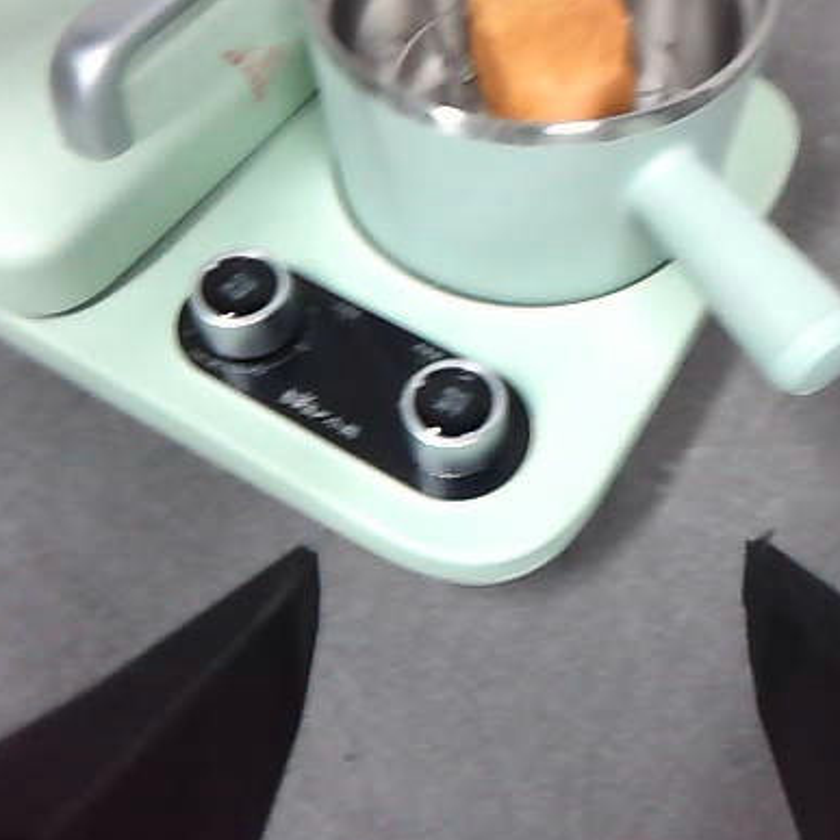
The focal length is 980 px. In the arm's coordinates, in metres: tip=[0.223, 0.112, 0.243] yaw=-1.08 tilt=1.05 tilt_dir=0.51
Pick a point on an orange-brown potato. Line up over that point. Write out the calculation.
Orange-brown potato: at (552, 24)
Where the gripper would land: below the image
Offset right in the image ~ 0.003 m
Offset up in the image ~ 0.223 m
Image right, in the arm's axes = (cos(yaw), sin(yaw)) = (cos(-1.08), sin(-1.08)) = (0.471, -0.882)
Image up, in the arm's axes = (-sin(yaw), cos(yaw)) = (0.882, 0.471)
Move = offset right * image right + offset up * image up = 0.003 * (0.471, -0.882) + 0.223 * (0.882, 0.471) = (0.198, 0.102) m
Target = tip + move = (0.223, 0.112) + (0.198, 0.102) = (0.421, 0.214) m
Length of the move = sqrt(0.198**2 + 0.102**2) = 0.223 m
Lined up to begin with (within 0.02 m)? 0.223 >= 0.02, so no
